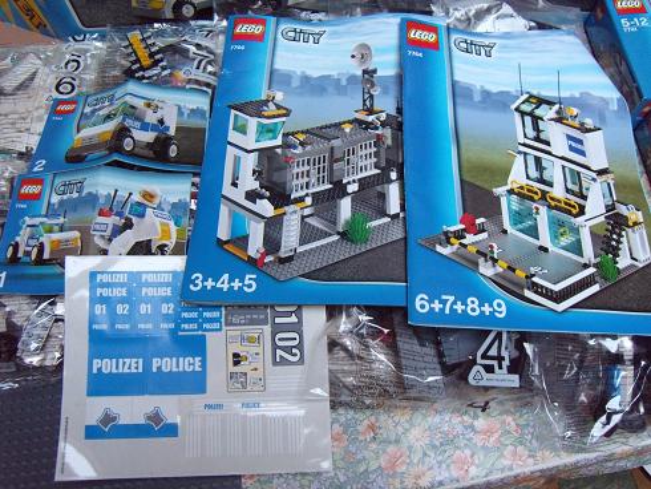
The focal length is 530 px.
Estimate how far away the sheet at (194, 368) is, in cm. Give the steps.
Edges: (63, 368), (328, 368)
Actual size ≈ 20.8 cm
Size in pixels = 328 - 63 = 265 px
Depth = focal length × actual size / size in pixels = 530 × 20.8 / 265 = 41.6 cm
